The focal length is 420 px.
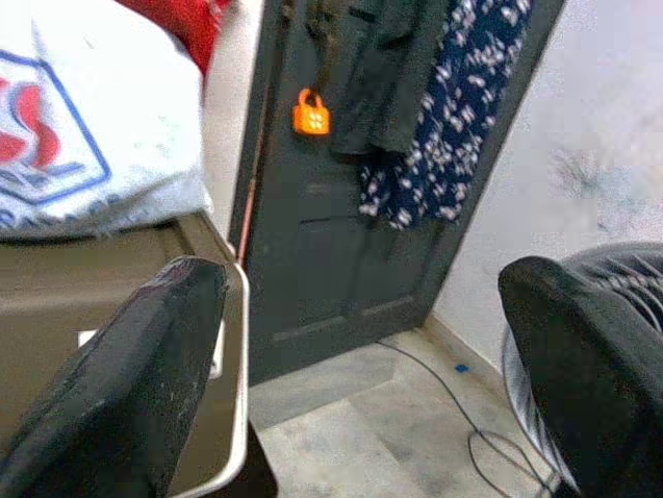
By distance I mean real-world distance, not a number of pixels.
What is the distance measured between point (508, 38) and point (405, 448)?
1.047m

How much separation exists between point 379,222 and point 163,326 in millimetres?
1035

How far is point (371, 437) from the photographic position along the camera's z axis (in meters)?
1.124

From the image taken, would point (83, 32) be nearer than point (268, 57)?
Yes

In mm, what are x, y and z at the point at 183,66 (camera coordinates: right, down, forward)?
(-145, -178, 410)

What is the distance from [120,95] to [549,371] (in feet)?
1.252

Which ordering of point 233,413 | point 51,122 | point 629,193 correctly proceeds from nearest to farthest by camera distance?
point 51,122 → point 233,413 → point 629,193

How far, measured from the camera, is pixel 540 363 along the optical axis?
0.280ft

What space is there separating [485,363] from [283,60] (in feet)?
3.444

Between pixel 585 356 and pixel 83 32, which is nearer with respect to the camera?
pixel 585 356

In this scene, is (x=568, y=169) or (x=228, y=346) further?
(x=568, y=169)

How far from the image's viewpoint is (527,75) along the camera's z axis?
115.0cm

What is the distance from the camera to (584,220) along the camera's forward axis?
3.559 feet

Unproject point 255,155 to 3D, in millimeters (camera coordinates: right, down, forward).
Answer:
(-146, -177, 804)

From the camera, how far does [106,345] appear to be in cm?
6.4

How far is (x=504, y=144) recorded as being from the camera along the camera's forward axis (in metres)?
1.239

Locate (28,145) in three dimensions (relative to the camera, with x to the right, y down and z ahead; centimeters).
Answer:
(-21.9, -7.5, 30.3)

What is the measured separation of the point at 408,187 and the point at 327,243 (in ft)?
0.763

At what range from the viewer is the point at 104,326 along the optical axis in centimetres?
6.9

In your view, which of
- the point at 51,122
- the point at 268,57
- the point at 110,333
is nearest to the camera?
the point at 110,333

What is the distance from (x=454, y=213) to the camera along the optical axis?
44.08 inches

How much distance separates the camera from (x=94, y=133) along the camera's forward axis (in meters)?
0.337

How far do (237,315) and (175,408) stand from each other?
30.1 cm
